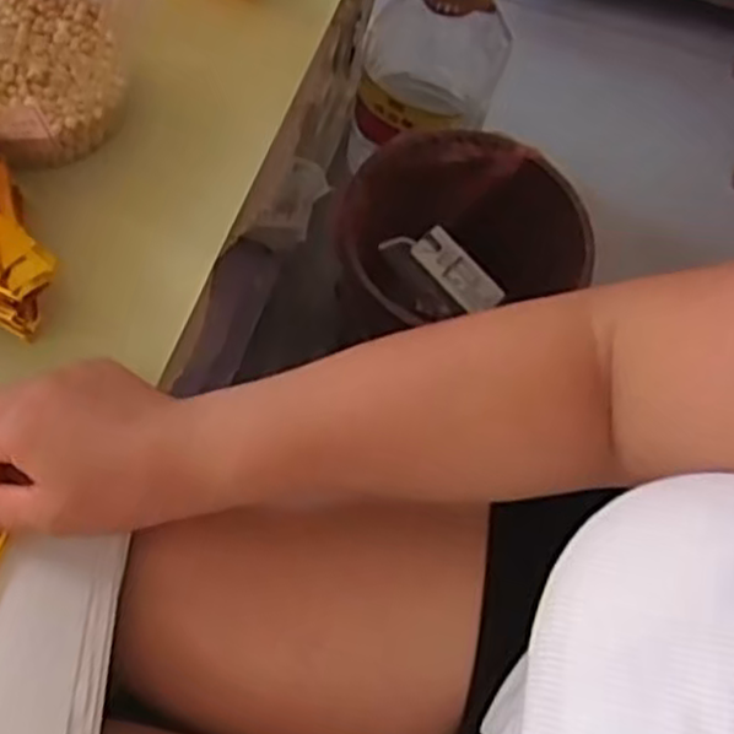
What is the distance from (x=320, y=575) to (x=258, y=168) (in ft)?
0.86

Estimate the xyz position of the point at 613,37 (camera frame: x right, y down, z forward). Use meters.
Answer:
(0.364, -0.496, 1.310)

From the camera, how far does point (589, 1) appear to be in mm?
1312

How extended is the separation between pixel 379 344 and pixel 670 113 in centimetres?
109.2

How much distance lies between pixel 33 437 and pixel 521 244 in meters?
0.60

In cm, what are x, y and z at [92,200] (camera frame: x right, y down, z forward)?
(-16.9, -10.3, 51.7)

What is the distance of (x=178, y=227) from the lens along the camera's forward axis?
20.89 inches

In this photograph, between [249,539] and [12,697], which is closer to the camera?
[12,697]

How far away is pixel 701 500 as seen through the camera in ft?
1.14

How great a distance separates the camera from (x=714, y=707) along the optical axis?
0.29 m

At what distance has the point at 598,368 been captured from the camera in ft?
1.34

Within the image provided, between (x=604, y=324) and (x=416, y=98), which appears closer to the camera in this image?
(x=604, y=324)

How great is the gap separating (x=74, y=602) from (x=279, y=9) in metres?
0.41

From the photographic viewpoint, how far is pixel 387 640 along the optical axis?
46.6 cm

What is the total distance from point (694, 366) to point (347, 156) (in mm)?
900

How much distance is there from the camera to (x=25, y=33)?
1.588 feet

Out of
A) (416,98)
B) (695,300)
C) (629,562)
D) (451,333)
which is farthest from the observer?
(416,98)

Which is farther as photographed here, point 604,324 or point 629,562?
point 604,324

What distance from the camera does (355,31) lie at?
2.809ft

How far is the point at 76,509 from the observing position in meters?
0.39

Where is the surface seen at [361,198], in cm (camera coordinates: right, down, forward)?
(-0.7, -15.8, 80.4)

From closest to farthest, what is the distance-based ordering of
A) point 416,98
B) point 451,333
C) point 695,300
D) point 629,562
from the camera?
point 629,562, point 695,300, point 451,333, point 416,98
